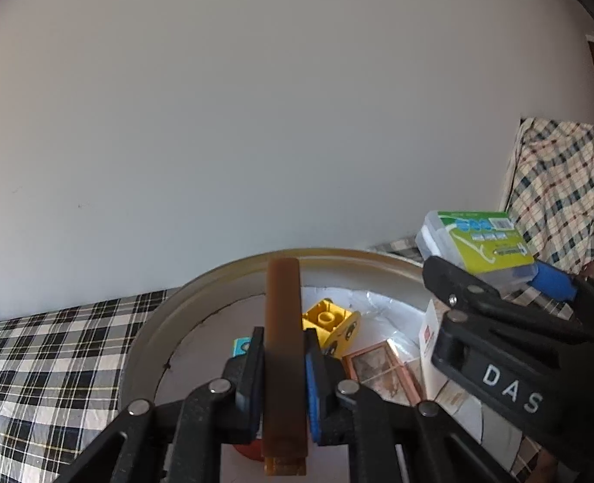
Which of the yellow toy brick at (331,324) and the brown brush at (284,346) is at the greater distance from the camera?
the yellow toy brick

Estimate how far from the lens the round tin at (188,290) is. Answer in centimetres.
20.6 cm

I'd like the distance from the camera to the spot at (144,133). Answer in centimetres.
24.9 cm

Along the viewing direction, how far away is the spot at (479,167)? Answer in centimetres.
44.4 cm

